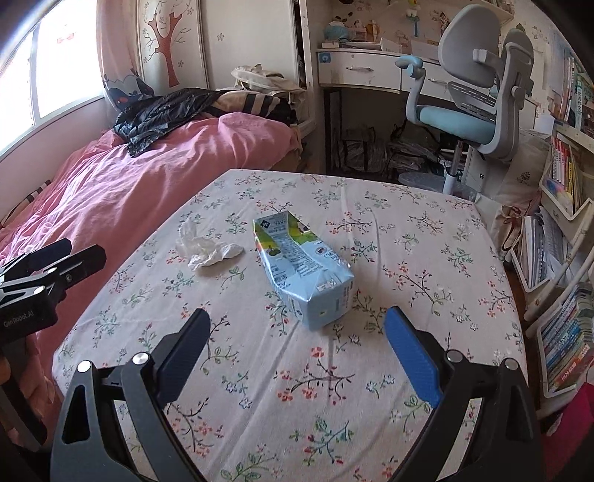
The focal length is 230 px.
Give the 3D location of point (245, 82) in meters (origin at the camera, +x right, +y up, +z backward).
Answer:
(-0.246, 0.800, -0.859)

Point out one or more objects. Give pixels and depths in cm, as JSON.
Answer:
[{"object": "drink carton", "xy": [303, 274], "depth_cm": 18.4}, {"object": "tissue", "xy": [208, 249], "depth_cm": 26.1}]

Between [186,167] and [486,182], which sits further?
[486,182]

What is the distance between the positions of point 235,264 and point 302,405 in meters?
0.165

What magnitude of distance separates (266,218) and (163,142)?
55.2 centimetres

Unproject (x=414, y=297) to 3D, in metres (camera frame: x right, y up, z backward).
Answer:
(0.115, -0.048, -0.201)

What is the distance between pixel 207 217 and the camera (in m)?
0.328

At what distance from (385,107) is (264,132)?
118.1cm

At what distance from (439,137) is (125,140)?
6.406 ft

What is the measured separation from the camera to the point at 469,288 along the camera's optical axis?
7.73 inches

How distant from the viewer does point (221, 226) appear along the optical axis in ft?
1.017

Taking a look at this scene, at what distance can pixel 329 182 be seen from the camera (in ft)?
1.257

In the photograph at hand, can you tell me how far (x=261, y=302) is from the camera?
8.41 inches

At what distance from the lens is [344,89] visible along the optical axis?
1.305 metres

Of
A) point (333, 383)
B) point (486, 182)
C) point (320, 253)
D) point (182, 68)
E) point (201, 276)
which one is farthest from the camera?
point (182, 68)

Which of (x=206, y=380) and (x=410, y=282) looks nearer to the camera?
(x=206, y=380)

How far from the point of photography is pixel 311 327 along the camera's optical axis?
178mm

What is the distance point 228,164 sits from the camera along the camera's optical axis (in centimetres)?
48.2
